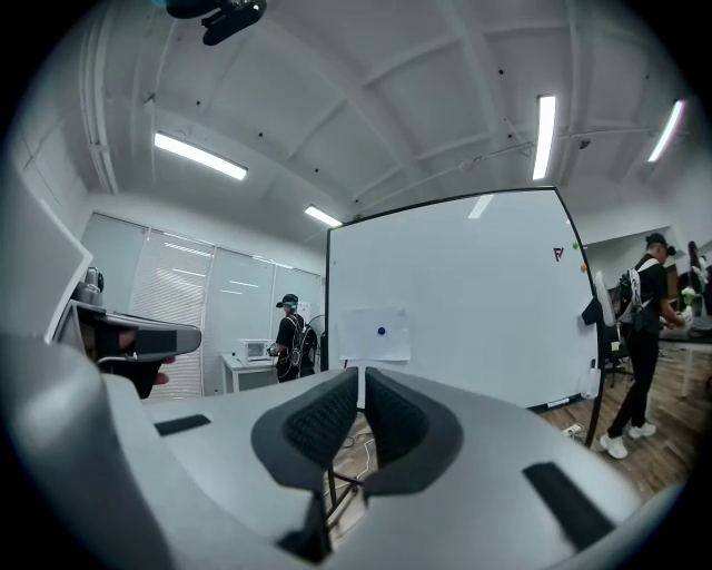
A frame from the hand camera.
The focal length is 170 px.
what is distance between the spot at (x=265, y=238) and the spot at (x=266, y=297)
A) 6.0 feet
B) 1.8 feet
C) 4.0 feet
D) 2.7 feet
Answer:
C
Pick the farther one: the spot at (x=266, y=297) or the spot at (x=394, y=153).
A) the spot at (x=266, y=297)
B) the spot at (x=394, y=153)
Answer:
A
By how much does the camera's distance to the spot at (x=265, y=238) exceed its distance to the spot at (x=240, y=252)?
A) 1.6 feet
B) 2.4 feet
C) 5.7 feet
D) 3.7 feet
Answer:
A
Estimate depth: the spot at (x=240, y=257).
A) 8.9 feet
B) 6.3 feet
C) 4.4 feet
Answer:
A
